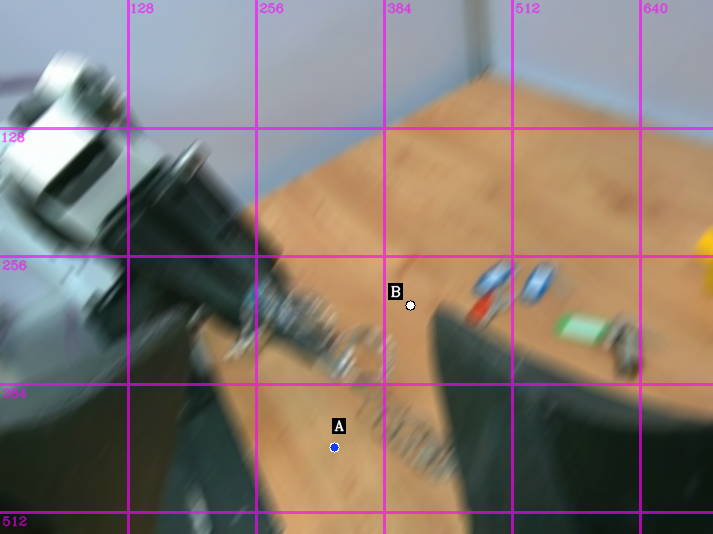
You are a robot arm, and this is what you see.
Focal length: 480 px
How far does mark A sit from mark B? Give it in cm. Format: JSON {"answer_cm": 19.6}
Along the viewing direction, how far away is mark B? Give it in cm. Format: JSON {"answer_cm": 59.5}
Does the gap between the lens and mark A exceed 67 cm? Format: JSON {"answer": false}
